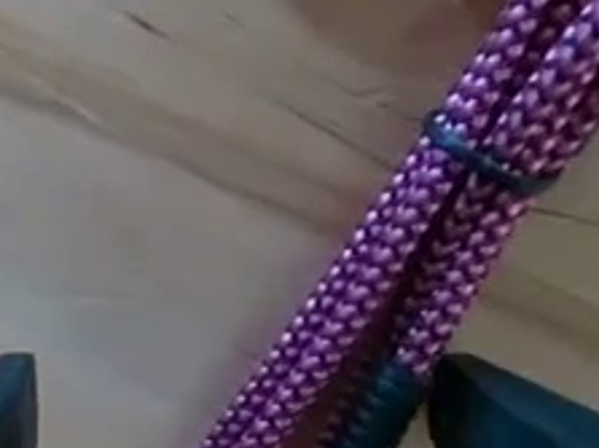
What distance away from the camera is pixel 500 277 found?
0.113 metres

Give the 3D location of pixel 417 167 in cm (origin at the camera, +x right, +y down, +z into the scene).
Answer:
(1.2, -0.6, 9.8)

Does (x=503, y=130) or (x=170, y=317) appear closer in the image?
(x=503, y=130)

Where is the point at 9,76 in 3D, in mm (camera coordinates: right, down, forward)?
(-36, -18, 104)

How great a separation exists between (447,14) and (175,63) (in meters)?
0.032

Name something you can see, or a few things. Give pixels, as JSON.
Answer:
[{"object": "USB cable", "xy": [471, 156]}]

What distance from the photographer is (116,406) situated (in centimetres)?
12.0

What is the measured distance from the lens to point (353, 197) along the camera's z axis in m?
0.109

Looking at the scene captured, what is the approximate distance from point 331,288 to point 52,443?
0.050m

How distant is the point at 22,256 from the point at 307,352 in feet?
0.132

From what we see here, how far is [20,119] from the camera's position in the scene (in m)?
0.106

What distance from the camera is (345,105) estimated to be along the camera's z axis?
0.106 metres

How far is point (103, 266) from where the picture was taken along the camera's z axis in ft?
0.370

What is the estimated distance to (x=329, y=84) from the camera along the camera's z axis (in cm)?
10.5

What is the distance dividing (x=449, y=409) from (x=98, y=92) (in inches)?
2.22

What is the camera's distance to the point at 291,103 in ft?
0.347
